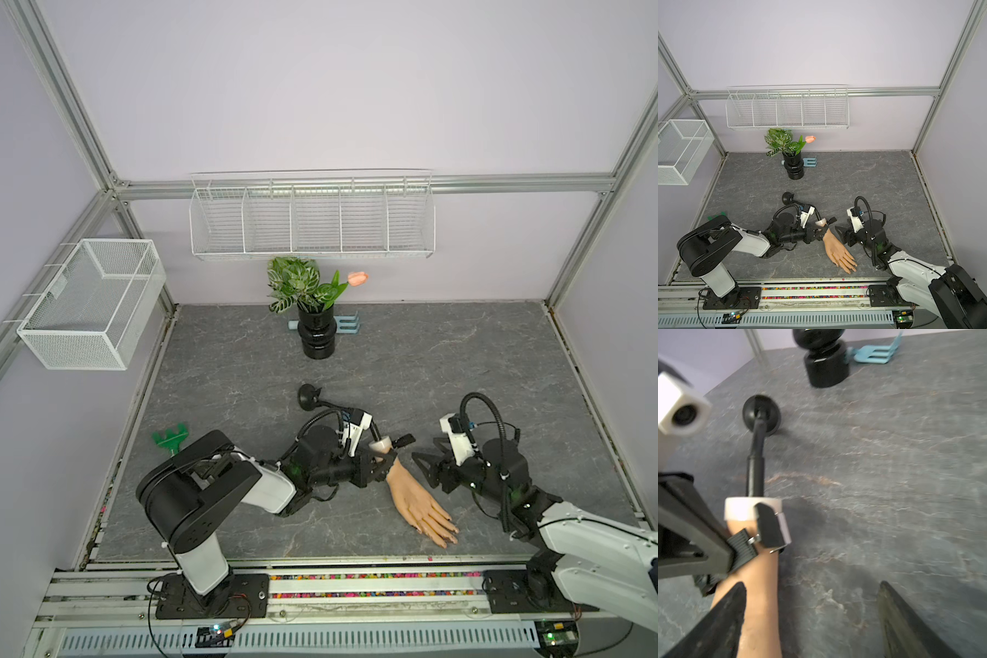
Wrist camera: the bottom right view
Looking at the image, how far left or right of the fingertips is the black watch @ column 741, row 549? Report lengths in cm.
5.0 cm left
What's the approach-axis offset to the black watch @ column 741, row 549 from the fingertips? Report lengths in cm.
3.8 cm
